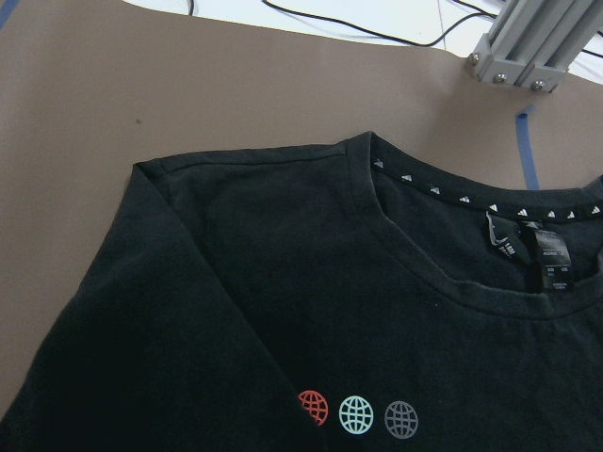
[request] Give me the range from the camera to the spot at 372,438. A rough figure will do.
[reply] About 21 cm.
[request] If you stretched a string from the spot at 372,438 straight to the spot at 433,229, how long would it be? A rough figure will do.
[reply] About 13 cm.
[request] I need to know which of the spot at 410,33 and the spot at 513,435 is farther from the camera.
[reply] The spot at 410,33.
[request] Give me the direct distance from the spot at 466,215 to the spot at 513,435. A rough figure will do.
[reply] About 13 cm.
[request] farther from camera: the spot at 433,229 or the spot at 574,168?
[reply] The spot at 574,168.
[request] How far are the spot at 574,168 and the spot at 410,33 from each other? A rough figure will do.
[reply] About 31 cm.
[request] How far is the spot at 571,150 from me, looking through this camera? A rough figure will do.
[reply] About 33 cm.
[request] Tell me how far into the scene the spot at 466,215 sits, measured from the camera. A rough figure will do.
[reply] About 29 cm.
